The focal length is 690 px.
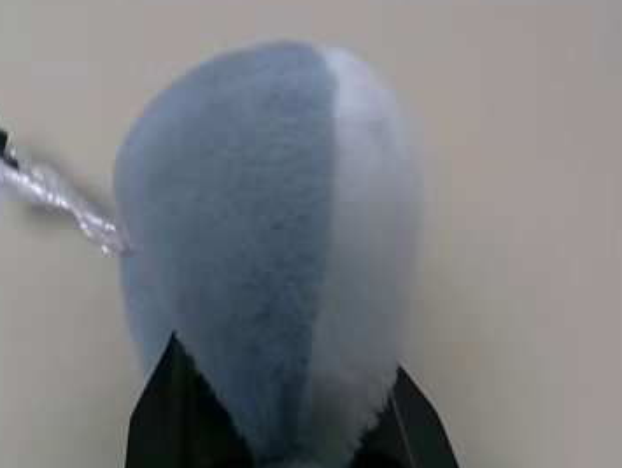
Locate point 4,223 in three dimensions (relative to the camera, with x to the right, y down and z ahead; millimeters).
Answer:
(-84, -3, 182)

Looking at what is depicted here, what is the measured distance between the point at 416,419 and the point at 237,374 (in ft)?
0.093

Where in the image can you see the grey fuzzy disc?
(265, 232)

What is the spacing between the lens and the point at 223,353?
111mm

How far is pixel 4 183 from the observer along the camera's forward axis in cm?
17.6

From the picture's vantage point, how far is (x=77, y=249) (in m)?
0.187

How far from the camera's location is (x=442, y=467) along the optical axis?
3.84 inches

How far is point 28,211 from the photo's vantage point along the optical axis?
0.608 feet

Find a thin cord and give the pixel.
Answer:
(37, 181)

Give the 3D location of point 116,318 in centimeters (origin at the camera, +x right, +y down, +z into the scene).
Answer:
(-5.4, 2.3, 18.8)

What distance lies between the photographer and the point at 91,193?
0.610 feet

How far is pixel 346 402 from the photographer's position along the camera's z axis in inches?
4.23

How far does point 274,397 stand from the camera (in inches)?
4.20
